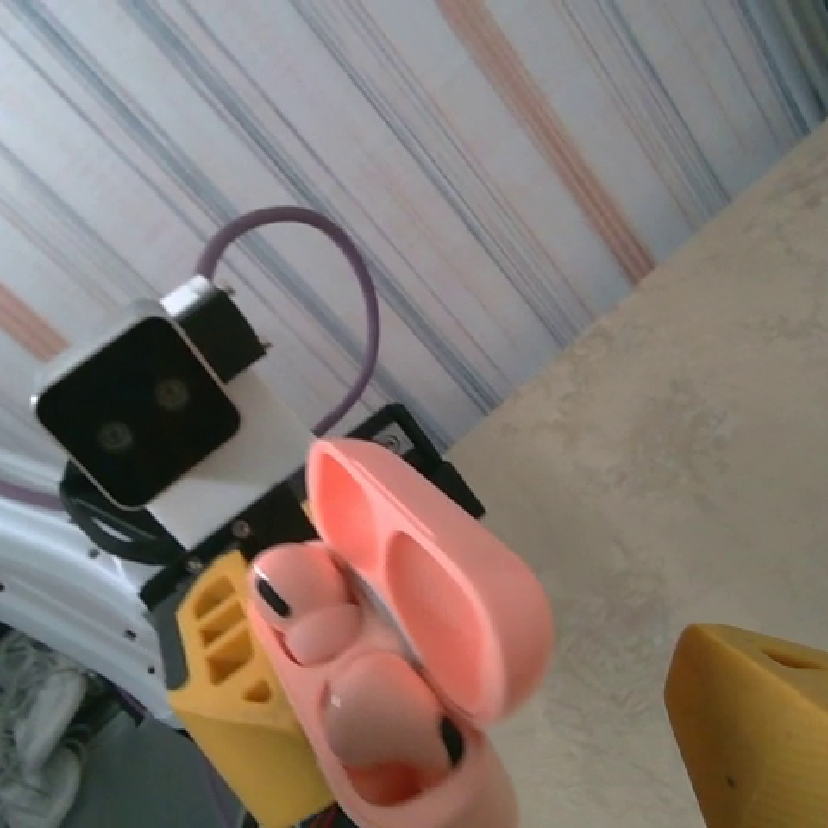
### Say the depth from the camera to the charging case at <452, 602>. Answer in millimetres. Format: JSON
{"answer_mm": 87}

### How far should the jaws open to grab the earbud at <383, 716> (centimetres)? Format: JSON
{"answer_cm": 1.5}

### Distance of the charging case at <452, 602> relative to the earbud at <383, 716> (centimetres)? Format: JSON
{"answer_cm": 1.7}

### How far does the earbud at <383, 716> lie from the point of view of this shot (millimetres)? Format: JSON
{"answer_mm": 87}

